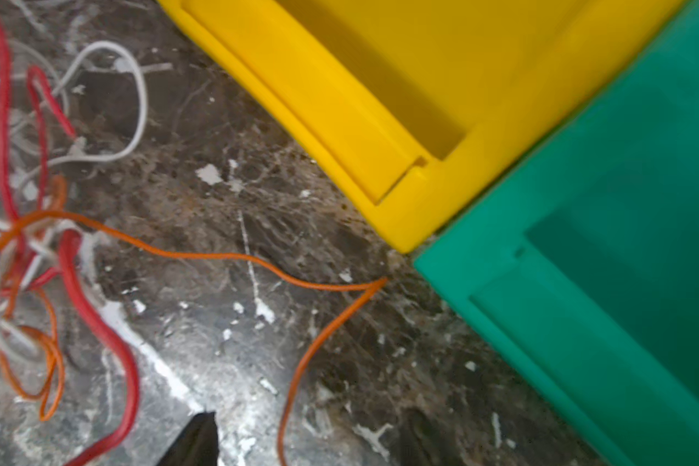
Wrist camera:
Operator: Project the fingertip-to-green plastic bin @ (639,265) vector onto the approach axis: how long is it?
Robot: Roughly 0.040 m.
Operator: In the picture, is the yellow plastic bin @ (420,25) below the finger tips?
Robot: No.
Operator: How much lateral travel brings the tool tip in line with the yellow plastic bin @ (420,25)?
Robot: Right by 0.042 m.
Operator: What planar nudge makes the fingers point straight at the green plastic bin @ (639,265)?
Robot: Right by 0.108 m, up by 0.022 m.
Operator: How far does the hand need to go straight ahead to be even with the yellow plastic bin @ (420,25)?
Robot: Roughly 0.095 m.
